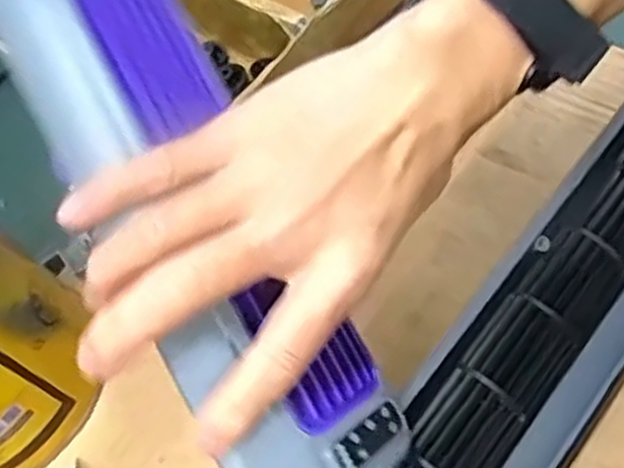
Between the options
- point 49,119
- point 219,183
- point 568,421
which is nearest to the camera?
point 219,183

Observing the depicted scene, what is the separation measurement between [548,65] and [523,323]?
0.421 ft

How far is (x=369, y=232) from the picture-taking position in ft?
0.873

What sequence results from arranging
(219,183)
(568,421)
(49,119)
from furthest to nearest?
(568,421), (49,119), (219,183)

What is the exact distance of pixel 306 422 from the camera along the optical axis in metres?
0.281

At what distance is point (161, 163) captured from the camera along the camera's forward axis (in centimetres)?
27.3

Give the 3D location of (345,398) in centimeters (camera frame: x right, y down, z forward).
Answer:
(1.3, 5.9, 29.4)

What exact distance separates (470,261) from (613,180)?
0.098 metres

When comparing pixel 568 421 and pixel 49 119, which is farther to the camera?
pixel 568 421

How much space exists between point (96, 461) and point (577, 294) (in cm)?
25.2

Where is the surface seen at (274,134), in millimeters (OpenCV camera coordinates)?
(-12, -34, 269)

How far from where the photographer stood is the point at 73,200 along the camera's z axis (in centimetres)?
28.4

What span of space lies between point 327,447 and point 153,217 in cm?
9.8

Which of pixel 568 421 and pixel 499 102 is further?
pixel 568 421

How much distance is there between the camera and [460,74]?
27.6cm

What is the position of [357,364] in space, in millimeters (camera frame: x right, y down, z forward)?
(18, 49, 306)

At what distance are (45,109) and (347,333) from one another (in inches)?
5.45

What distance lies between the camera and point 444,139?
0.282 m

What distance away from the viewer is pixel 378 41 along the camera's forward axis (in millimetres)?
281

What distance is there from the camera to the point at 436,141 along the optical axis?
0.279 meters

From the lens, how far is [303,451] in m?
0.278

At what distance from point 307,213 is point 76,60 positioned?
0.105 metres
